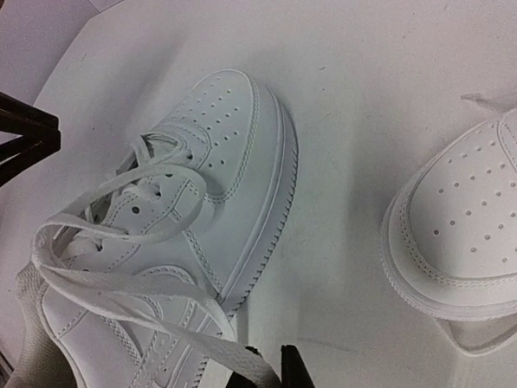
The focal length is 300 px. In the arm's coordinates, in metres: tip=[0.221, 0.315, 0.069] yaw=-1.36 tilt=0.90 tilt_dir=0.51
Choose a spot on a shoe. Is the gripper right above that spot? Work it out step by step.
Shoe: at (151, 261)
Going straight down, the gripper lands at: (319, 339)
Gap right in the picture ≈ -0.063 m
Gap up in the picture ≈ 0.037 m
Picture right, in the arm's axes = (cos(yaw), sin(yaw)) = (cos(-1.36), sin(-1.36)) = (0.209, -0.978)
Picture up, in the arm's axes = (-sin(yaw), cos(yaw)) = (0.978, 0.209)
Move = gap right × picture right + gap up × picture up = -0.063 × (0.209, -0.978) + 0.037 × (0.978, 0.209) = (0.023, 0.069) m
New position = tip + move = (0.221, 0.315) + (0.023, 0.069) = (0.244, 0.384) m
Length of the move = √(0.023² + 0.069²) = 0.073 m
Lined up (within 0.02 m)? 0.073 ≥ 0.02, so no
